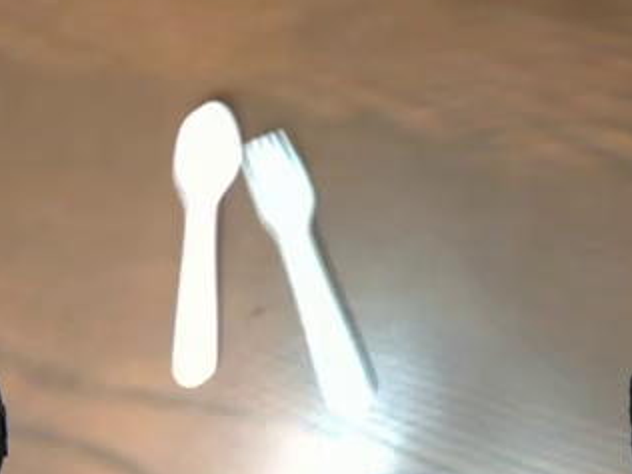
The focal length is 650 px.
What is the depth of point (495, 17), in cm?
34.9
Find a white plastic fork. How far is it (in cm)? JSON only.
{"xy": [279, 181], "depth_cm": 37.3}
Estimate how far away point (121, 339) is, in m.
0.394
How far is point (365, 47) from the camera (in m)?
0.364
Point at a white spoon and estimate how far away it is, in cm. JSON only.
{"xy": [207, 147], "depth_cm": 38.1}
